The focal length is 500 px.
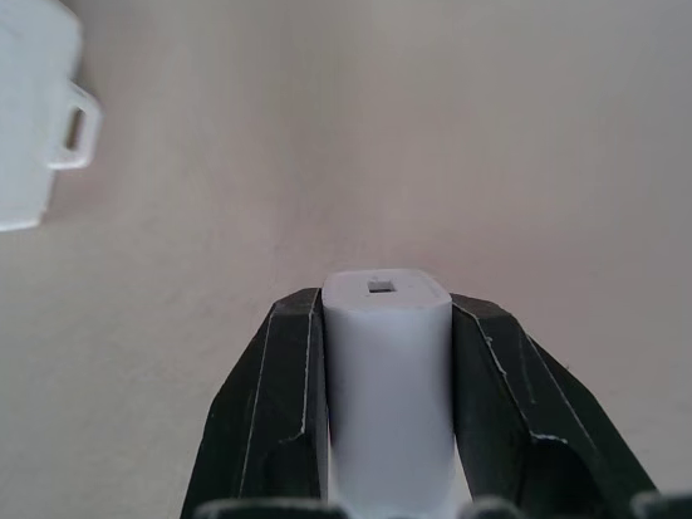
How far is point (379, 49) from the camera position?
5.02 inches

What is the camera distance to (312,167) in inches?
5.14

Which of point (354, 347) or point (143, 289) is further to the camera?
point (143, 289)

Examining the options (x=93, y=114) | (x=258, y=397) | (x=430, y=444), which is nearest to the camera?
(x=258, y=397)

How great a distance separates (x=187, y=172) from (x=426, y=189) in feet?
0.207

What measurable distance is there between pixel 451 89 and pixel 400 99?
14mm

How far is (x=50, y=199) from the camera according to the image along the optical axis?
130mm

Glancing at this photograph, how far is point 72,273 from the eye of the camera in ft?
0.436

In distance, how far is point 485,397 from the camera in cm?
7.1

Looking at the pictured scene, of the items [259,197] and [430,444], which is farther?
[259,197]

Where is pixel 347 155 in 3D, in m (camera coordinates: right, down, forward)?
(0.000, -0.027, 0.130)

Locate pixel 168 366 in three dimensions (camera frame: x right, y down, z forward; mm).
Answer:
(-49, 30, 136)

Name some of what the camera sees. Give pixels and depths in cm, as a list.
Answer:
- white charger (384, 372): 8.1 cm

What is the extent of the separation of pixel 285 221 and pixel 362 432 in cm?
6.5

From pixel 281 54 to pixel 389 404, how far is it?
9.2cm

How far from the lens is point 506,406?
0.065 m

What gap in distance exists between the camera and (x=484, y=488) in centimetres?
7.1

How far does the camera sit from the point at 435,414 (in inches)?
3.33
